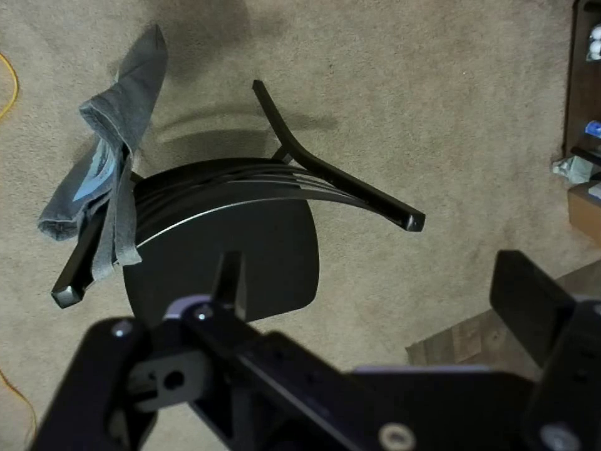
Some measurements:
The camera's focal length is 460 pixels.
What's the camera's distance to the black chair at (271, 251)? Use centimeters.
106.8
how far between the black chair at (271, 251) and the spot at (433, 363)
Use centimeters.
161.2
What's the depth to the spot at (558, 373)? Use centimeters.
8.7
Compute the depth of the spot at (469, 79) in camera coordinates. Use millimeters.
1556
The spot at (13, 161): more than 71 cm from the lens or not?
Yes.
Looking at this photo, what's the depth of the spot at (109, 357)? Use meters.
0.096
